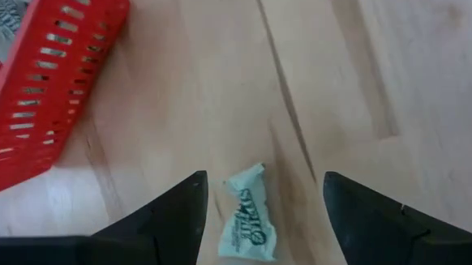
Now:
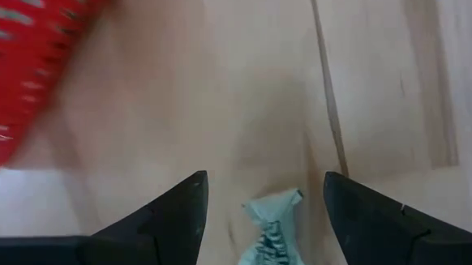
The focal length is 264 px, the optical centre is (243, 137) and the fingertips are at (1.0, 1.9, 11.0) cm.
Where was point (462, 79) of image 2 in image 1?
[391, 63]
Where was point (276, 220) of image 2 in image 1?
[246, 188]
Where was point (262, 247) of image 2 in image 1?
[239, 213]
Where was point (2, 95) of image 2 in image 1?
[53, 109]
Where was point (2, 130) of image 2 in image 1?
[53, 134]
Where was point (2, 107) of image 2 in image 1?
[52, 117]
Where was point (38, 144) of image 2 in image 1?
[76, 145]
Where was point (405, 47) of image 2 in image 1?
[340, 42]
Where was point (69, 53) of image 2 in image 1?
[95, 75]
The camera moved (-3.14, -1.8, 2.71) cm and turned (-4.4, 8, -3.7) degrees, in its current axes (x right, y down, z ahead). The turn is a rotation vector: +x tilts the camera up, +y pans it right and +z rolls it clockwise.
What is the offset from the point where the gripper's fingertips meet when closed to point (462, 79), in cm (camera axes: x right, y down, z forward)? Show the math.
Match in image 1: (391, 63)
Lens distortion: small
With the camera's turn undone = (391, 63) rotated by (4.4, -8, 3.7) degrees = (353, 55)
Disparity in x = 353 - 462 = -109 px
Pixels from centre = 353 - 243 = 110 px
Depth = (focal length * move right - pixels from centre * move ahead) / disparity = (264 * (-3.14) - 110 * 2.71) / (-109) = (-828.96 - 298.1) / (-109) = -1127.06 / (-109) = 10.3 cm
Right of the camera: about 8.7 cm
Down from the camera: about -2.3 cm
From the fingertips = (right, down, depth) - fingertips = (8.7, -2.3, 10.3) - (1.0, 1.9, 11.0) = (7.7, -4.2, -0.7) cm
Would closing now pinch that exact spot? no
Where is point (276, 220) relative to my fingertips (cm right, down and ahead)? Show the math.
Match in image 1: (246, 188)
Lens distortion: small
With the camera's turn undone = (246, 188) rotated by (4.4, -8, 3.7) degrees = (206, 166)
Disparity in x = 206 - 276 = -70 px
Pixels from centre = 206 - 243 = -37 px
Depth = (focal length * move right - pixels from centre * move ahead) / disparity = (264 * (-3.14) - (-37) * 2.71) / (-70) = (-828.96 - (-100.27)) / (-70) = -728.69 / (-70) = 10.4 cm
Right of the camera = (x - centre x) * depth / focal length = (276 - 243) * 10.4 / 264 = 1.3 cm
Down from the camera = (y - centre y) * depth / focal length = (220 - 137) * 10.4 / 264 = 3.3 cm
From the fingertips = (right, down, depth) - fingertips = (1.3, 3.3, 10.4) - (1.0, 1.9, 11.0) = (0.3, 1.4, -0.6) cm
Would closing now pinch that exact spot? maybe
